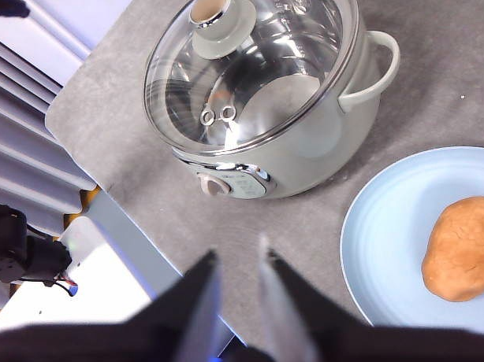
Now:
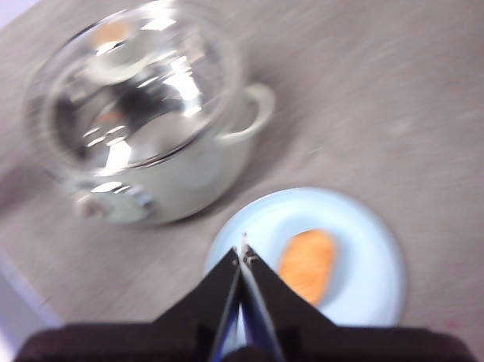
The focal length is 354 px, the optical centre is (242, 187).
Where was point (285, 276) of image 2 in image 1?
[439, 255]
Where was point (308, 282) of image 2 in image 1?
[471, 262]
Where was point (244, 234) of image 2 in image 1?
[378, 204]
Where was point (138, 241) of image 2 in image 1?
[262, 215]
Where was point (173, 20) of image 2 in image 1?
out of view
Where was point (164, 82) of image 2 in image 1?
[274, 41]
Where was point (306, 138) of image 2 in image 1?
[450, 82]
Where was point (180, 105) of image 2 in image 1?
[292, 67]
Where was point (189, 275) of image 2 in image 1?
[318, 250]
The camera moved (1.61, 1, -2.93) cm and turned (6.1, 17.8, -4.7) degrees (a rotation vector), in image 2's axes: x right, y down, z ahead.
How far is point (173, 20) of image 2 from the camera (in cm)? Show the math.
In image 1: out of view, so can't triangulate
Estimated depth ≈ 43.5 cm
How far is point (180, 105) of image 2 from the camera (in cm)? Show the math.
In image 1: (292, 67)
Lens distortion: small
With the camera's turn undone = (292, 67) rotated by (-6.1, -17.8, 4.7) degrees = (189, 108)
Parallax in x = 189 - 180 = 9 px, too small to triangulate
Estimated depth ≈ 51.0 cm
